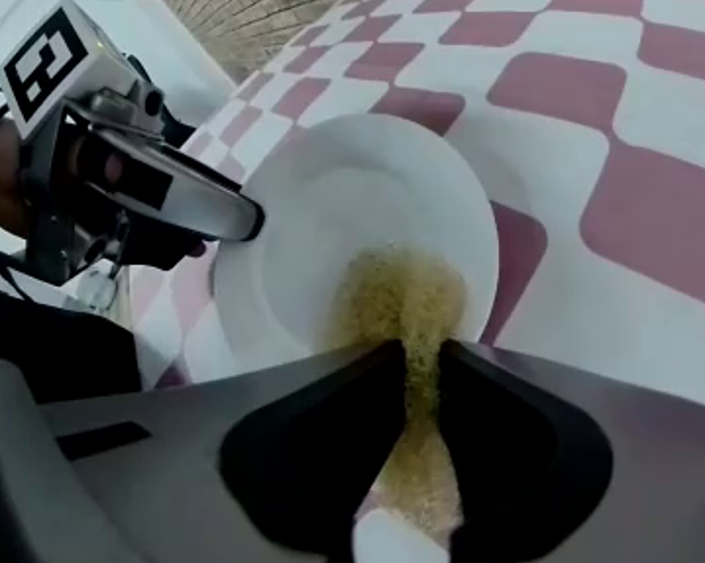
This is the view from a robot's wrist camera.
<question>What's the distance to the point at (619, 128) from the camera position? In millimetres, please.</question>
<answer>about 98 millimetres</answer>
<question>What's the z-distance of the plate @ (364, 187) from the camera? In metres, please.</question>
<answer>about 0.149 metres</answer>
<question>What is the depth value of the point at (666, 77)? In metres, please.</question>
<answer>about 0.082 metres</answer>
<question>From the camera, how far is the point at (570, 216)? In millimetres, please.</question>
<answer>about 106 millimetres</answer>
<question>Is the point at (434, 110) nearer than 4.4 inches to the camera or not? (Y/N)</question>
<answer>N</answer>
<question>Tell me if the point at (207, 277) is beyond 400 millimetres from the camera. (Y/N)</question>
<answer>N</answer>
